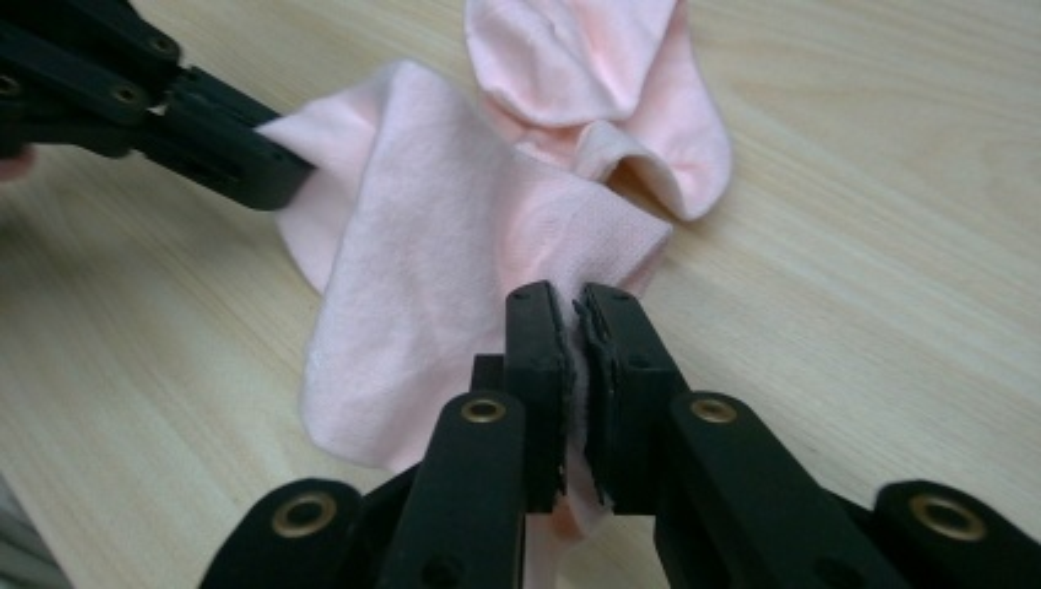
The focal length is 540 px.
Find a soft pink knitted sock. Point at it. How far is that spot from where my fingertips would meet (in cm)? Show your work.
Where the fingertips would meet: pixel (561, 325), depth ≈ 11.2 cm
Soft pink knitted sock: pixel (590, 82), depth ≈ 15.9 cm
Ahead = object depth - fingertip depth = 15.9 - 11.2 = 4.7 cm
Right of the fingertips ≈ 1.2 cm
Down from the fingertips ≈ -7.0 cm
Straight-line distance = sqrt(ahead^2 + right^2 + down^2) = sqrt(4.7^2 + 1.2^2 + (-7.0)^2) = 8.5 cm
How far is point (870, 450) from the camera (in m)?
0.131
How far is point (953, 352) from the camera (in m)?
0.137
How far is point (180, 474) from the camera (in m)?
0.152
